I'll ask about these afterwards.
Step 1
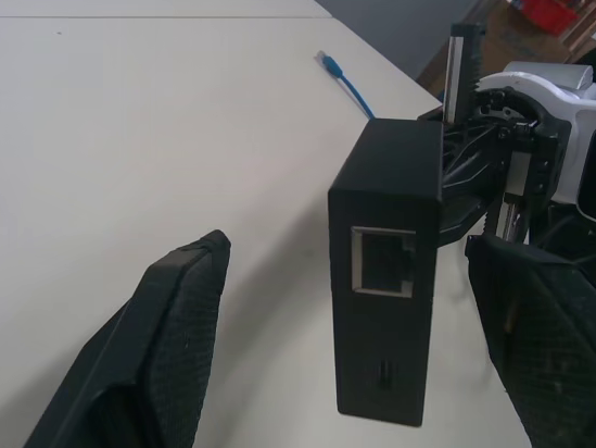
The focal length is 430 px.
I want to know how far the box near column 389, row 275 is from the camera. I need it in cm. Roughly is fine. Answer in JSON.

{"value_cm": 8}

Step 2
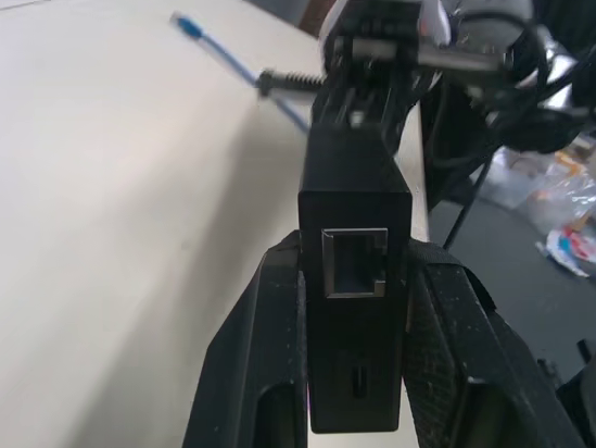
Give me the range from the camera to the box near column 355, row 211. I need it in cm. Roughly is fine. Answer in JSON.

{"value_cm": 8}

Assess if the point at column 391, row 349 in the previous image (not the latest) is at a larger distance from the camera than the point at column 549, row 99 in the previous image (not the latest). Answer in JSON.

{"value": false}

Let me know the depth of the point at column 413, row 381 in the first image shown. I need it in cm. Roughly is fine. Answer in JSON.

{"value_cm": 9}

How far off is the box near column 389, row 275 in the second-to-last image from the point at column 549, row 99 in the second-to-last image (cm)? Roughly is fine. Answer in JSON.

{"value_cm": 12}

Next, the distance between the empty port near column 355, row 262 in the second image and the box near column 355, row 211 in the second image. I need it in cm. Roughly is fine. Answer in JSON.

{"value_cm": 1}

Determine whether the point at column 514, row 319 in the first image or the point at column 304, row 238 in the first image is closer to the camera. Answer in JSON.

{"value": "point at column 514, row 319 in the first image"}

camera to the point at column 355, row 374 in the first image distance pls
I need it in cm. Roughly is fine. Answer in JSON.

{"value_cm": 10}

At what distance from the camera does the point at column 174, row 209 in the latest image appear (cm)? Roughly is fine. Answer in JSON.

{"value_cm": 25}

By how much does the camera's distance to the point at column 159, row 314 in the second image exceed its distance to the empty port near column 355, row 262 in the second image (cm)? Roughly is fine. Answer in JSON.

{"value_cm": 12}

